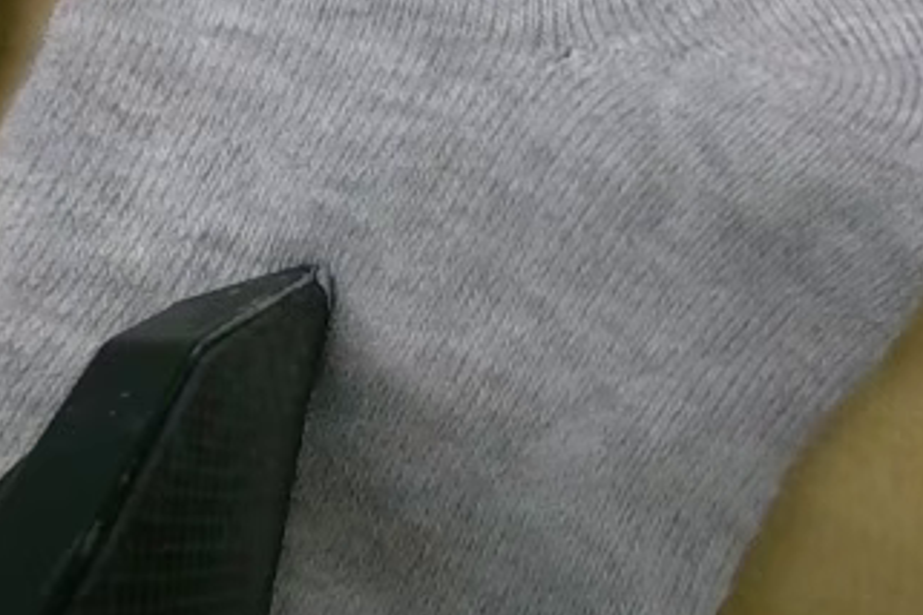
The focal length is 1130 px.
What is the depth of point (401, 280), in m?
0.104
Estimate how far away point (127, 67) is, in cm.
11.4
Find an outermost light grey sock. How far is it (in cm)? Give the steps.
Pixel: (539, 268)
Edges: (6, 124), (755, 534)
Apparent size = sqrt((755 - 6)**2 + (534 - 124)**2) = 854 px
True size ~ 8.2 cm
Distance from the camera = focal length * true size / apparent size = 1130 * 8.2 / 854 = 10.9 cm
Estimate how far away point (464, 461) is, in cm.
9.8
